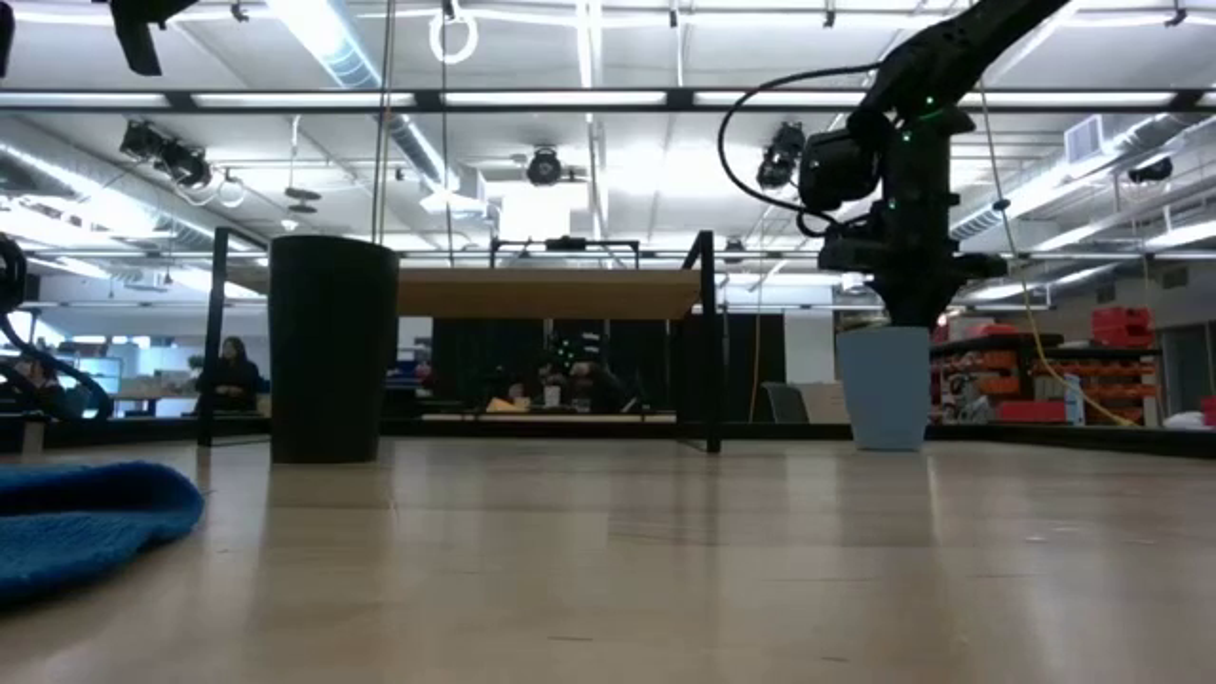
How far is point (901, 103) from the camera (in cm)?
56.4
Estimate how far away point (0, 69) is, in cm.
43.8
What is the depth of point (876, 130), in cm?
59.0
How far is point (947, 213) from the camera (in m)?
0.547
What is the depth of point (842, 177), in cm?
59.0
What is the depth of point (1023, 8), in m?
0.505
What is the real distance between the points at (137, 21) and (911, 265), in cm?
66.7
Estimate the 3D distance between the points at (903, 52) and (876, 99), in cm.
4.4
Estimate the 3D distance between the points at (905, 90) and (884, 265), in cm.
16.4
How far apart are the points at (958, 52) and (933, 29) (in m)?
0.032
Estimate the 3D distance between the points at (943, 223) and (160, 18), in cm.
65.6
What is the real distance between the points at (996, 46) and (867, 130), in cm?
11.8
